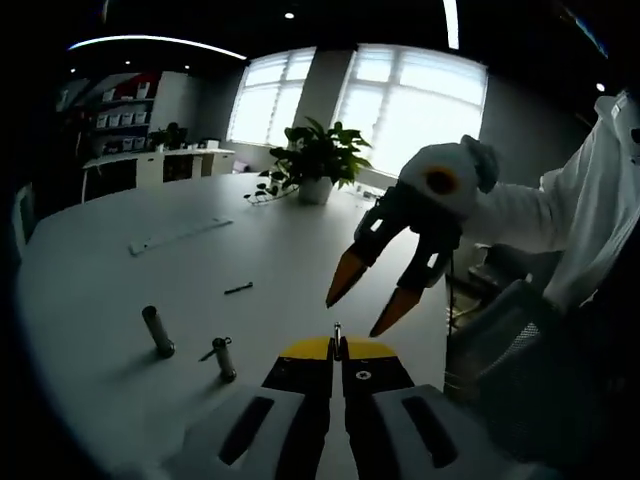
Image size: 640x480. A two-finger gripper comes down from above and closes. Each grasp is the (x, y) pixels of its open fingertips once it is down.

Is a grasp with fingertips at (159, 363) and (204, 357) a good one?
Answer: No

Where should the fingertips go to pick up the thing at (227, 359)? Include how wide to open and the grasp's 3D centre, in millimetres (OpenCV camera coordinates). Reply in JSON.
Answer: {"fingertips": [[201, 382], [244, 343]], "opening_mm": 67, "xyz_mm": [-106, 115, 163]}

